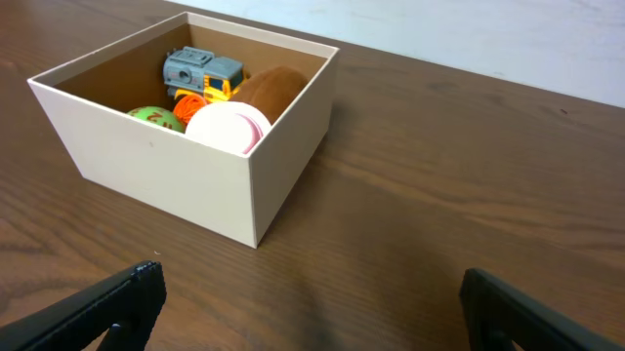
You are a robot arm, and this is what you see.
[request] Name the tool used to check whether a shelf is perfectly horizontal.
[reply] A spirit level
[request] In this image, is the spot at pixel x=167, y=175 less than 40 cm from the tips of the fingers? (yes/no)
[reply] Yes.
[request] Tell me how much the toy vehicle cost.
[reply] I can't tell what the toy vehicle cost from a photo.
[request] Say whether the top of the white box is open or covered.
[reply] The top of the white box is open.
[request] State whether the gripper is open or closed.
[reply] The gripper is open, with its two fingers spread wide apart.
